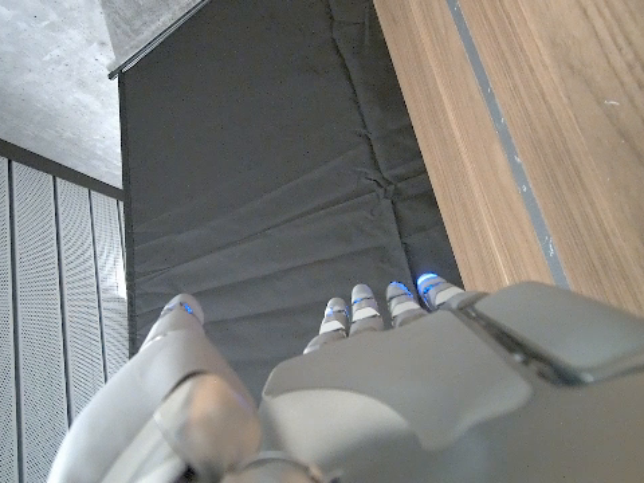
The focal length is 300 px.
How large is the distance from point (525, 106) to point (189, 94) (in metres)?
0.924

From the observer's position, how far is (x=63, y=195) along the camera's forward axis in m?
1.390

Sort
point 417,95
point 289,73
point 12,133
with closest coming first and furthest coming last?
point 417,95, point 289,73, point 12,133

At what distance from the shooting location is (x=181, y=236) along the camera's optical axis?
2.647 ft

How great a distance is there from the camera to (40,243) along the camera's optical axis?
1.217 metres

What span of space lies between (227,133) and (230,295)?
41.9cm

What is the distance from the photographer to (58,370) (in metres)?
1.147

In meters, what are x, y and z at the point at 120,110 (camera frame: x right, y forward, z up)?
(-0.732, 1.006, 0.434)

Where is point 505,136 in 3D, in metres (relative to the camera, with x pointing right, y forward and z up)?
(0.156, 0.287, 0.083)

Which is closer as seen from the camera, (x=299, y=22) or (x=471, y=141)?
(x=471, y=141)

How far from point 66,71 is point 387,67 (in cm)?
115.5

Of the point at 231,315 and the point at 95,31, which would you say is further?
the point at 95,31

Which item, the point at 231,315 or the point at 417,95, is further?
the point at 231,315

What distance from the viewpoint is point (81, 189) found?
1.500 m

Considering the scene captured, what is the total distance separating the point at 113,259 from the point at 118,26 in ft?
3.703

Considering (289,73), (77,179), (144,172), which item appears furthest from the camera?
(77,179)

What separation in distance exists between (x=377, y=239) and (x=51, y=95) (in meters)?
1.374

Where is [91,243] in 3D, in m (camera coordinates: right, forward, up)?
(-1.262, 1.474, -0.010)

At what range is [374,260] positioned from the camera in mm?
644

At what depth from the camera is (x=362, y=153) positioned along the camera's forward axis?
683mm

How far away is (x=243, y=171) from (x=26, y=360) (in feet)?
3.915

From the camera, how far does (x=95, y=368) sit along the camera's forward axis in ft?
4.320

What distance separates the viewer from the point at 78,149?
136.2 centimetres
